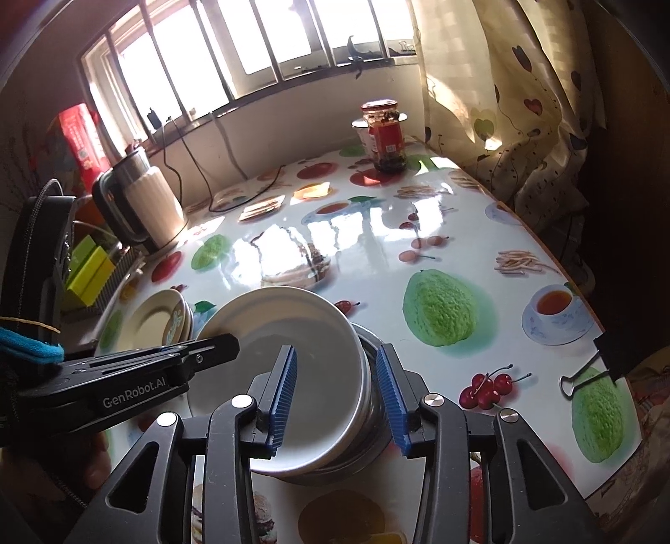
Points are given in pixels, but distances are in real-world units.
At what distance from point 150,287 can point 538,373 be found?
23.16 inches

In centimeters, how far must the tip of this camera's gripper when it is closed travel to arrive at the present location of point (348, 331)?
1.4

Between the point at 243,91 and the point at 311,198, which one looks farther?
the point at 243,91

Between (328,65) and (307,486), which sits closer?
(307,486)

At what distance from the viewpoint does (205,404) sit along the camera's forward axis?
5.53 inches

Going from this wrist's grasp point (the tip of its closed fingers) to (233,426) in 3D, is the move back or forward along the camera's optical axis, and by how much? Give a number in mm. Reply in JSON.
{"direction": "back", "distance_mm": 67}

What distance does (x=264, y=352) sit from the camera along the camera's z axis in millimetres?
164

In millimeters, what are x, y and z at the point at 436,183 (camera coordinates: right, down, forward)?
(169, -168, 382)

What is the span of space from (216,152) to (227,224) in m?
0.310

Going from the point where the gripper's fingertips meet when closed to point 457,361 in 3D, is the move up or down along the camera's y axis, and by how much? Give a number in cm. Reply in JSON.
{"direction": "down", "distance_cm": 2.9}

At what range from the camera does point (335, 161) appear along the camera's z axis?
1.811 feet

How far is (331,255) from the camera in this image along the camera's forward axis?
1.059ft

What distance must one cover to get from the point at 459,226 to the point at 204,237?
0.455m

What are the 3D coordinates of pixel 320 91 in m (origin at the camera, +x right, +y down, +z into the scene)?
(-0.036, -0.490, 0.518)

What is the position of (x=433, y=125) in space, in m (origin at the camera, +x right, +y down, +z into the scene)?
(0.236, -0.380, 0.498)

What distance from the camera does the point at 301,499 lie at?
145mm

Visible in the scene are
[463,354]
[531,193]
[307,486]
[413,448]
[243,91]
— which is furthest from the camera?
[243,91]

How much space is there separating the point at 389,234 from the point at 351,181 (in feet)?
0.613

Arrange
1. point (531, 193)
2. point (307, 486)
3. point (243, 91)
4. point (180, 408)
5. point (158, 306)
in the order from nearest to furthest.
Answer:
1. point (307, 486)
2. point (180, 408)
3. point (158, 306)
4. point (531, 193)
5. point (243, 91)

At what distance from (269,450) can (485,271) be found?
0.261 meters

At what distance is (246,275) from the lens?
342 mm

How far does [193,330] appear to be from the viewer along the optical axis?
0.296m

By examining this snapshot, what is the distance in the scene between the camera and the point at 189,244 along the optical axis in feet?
1.537

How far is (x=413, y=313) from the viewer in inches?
9.29

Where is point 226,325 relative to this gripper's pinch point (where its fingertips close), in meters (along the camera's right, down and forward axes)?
(-0.075, -0.008, 0.035)

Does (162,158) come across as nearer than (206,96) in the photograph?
No

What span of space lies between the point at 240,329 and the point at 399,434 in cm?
13.0
